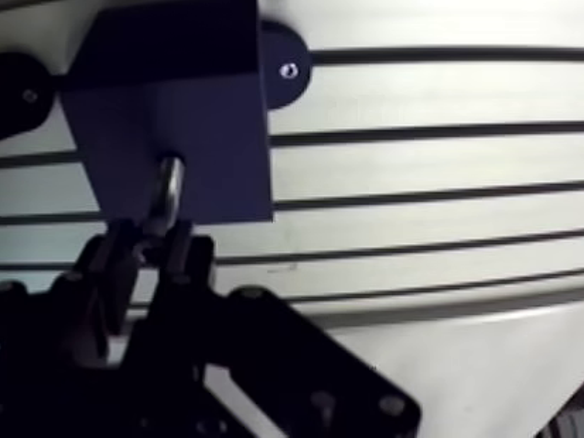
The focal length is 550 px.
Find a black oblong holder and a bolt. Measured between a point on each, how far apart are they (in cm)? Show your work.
Black oblong holder: pixel (184, 68), depth ≈ 18.9 cm
Bolt: pixel (287, 69), depth ≈ 24.8 cm
Difference in the image plane ≈ 4.3 cm
Depth difference = 24.8 − 18.9 = 5.9 cm
Straight-line distance = √(difference in the image plane² + depth difference²) = √(4.3² + 5.9²) = 7.3 cm
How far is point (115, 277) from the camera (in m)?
0.15
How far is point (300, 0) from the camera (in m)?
0.23
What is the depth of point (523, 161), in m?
0.30
